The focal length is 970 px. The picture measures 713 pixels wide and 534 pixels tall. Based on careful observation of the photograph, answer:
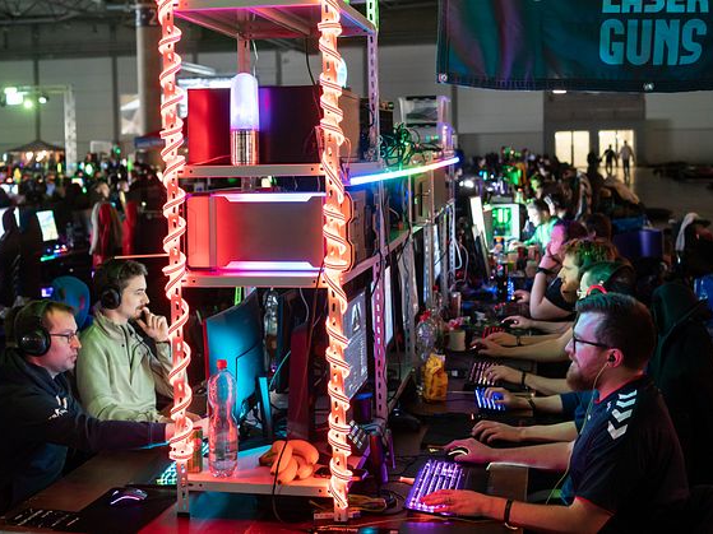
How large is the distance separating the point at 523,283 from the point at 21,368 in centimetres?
534

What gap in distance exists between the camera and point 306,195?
269cm

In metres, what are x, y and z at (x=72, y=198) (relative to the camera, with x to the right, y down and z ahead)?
(-3.94, -0.95, 13.41)

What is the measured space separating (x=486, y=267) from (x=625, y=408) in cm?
520

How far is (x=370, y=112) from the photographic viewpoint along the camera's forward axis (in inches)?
127

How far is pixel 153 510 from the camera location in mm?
2792

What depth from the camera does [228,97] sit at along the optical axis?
2.83 meters

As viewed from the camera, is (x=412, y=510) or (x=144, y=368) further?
(x=144, y=368)

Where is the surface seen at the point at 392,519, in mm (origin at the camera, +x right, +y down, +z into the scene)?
(99, 704, 2715)

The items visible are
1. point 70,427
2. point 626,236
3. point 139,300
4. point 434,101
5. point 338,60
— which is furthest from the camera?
point 626,236

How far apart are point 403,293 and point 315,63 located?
1813 centimetres

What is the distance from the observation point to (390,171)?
355cm

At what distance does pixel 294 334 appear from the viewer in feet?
9.73

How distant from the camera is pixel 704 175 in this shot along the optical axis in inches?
1252

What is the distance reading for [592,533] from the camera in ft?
8.58

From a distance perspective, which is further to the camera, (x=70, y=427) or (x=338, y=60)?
(x=70, y=427)

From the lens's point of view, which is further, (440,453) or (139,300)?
(139,300)

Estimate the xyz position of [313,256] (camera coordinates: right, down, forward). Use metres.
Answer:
(-0.12, -0.03, 2.68)

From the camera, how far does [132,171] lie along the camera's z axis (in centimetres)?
2125

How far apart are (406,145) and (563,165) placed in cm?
1793

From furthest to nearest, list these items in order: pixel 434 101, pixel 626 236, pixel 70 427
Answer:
pixel 626 236
pixel 434 101
pixel 70 427

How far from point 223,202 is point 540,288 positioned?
4144 millimetres

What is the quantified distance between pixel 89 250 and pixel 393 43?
20.7m
